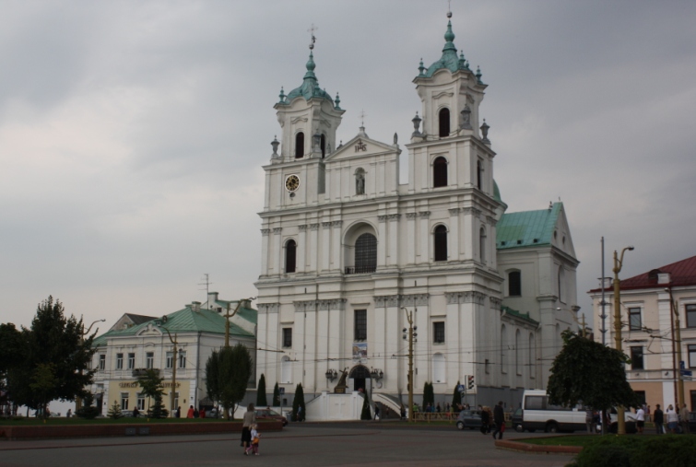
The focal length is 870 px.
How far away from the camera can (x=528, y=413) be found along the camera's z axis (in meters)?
46.6

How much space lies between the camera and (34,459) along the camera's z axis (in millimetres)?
24562

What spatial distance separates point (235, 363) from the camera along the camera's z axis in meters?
48.5

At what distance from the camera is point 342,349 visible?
7406cm

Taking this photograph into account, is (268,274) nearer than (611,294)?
No

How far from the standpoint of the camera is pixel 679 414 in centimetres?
4247

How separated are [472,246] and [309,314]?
1587cm

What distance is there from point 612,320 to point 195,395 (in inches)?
1482

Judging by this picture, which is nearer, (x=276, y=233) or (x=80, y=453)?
(x=80, y=453)

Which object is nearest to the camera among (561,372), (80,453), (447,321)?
(80,453)

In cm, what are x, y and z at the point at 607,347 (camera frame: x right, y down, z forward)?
(951, 418, 3175)

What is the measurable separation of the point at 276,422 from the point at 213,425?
4702mm

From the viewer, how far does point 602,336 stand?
6003 cm

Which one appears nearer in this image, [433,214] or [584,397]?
[584,397]

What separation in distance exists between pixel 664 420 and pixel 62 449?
1390 inches

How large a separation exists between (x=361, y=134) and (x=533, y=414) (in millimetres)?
36643

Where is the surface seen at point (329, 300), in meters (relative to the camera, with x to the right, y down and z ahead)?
(-1.60, 5.84, 75.38)

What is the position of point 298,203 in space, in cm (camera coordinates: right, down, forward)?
(-457, -279, 7975)

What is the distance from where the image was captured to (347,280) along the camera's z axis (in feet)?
247

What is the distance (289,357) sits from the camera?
76.4 m

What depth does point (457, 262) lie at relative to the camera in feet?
232

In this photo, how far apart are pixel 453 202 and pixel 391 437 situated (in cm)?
3568

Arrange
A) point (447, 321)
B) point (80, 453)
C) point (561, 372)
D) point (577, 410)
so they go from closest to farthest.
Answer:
point (80, 453)
point (561, 372)
point (577, 410)
point (447, 321)
